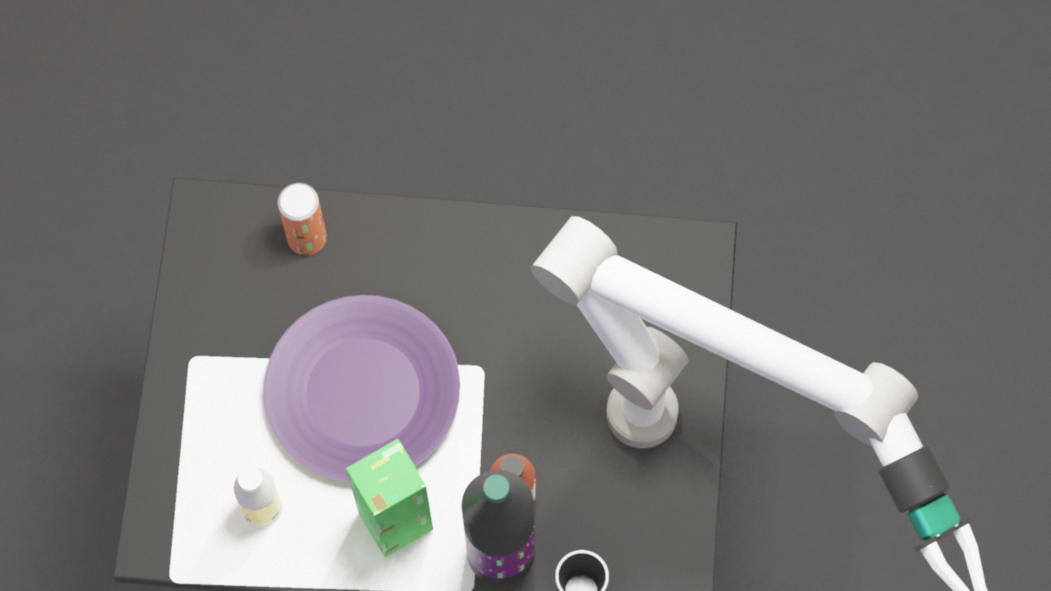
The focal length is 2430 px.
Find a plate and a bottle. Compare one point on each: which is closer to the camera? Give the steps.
Plate: at (360, 384), depth ≈ 322.5 cm
Bottle: at (498, 527), depth ≈ 290.0 cm
Comparison: 290.0 < 322.5
Answer: bottle
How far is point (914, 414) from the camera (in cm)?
406.1
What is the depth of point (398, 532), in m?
3.08
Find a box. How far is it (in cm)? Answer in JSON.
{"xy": [391, 497], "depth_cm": 295.9}
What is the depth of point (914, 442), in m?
2.94
